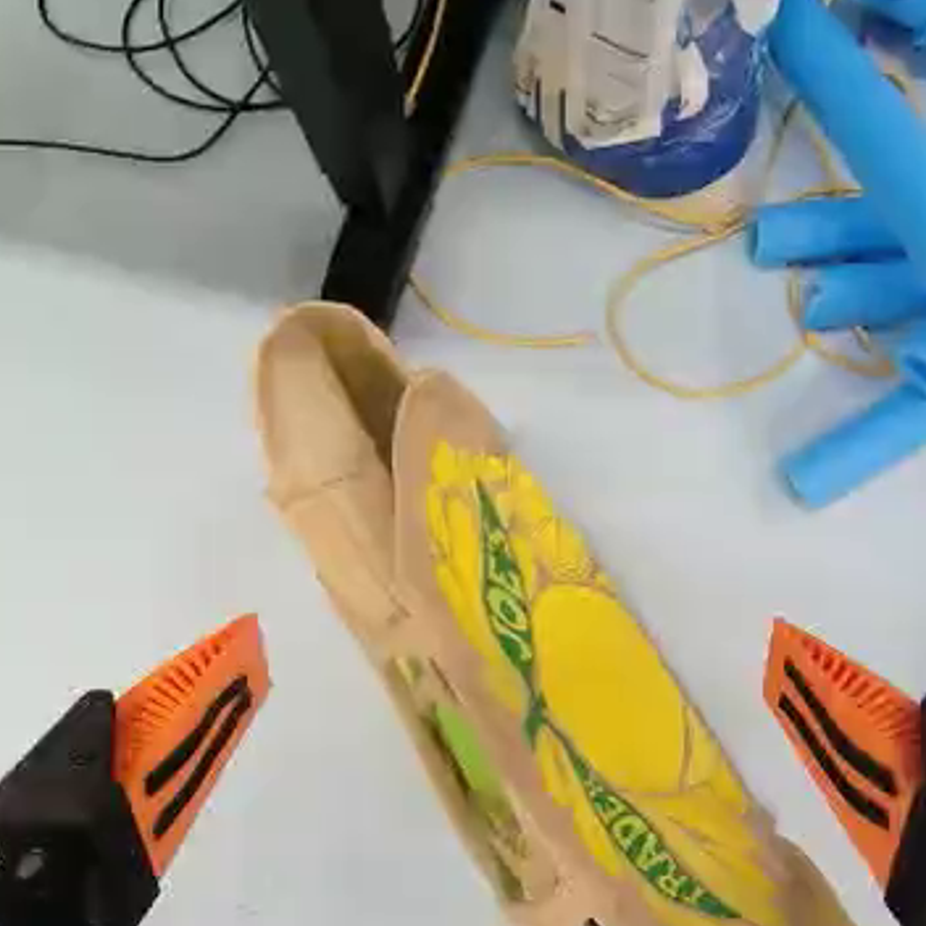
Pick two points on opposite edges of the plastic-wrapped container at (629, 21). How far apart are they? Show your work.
Real size ≈ 21.5 cm
Opposite edges: (522, 21), (769, 21)
Size in pixels = 769 - 522 = 247 px
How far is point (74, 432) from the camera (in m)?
0.62
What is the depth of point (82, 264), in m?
0.65
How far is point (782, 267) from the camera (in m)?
0.65
